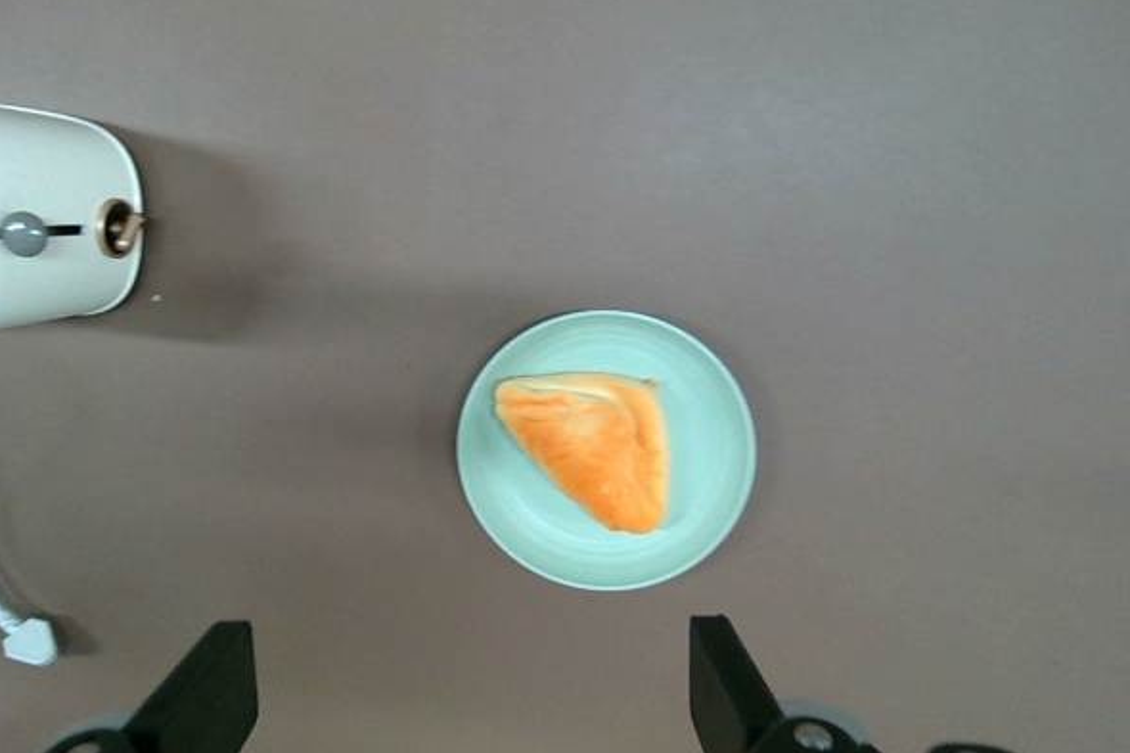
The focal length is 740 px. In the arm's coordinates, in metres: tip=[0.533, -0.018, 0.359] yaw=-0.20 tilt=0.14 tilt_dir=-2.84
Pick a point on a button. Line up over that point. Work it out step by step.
Button: at (23, 236)
Going straight down, the gripper lands at: (578, 335)
Error right in the image ≈ -0.289 m
Error up in the image ≈ 0.077 m
Image right, in the arm's axes = (cos(yaw), sin(yaw)) = (cos(-0.20), sin(-0.20)) = (0.980, -0.199)
Image up, in the arm's axes = (-sin(yaw), cos(yaw)) = (0.199, 0.980)
Move = error right × image right + error up × image up = -0.289 × (0.980, -0.199) + 0.077 × (0.199, 0.980) = (-0.268, 0.133) m
Goal = tip + move = (0.533, -0.018) + (-0.268, 0.133) = (0.265, 0.115) m
Length of the move = √((-0.268)² + 0.133²) = 0.299 m
Lined up to begin with (within 0.02 m)? 0.299 ≥ 0.02, so no
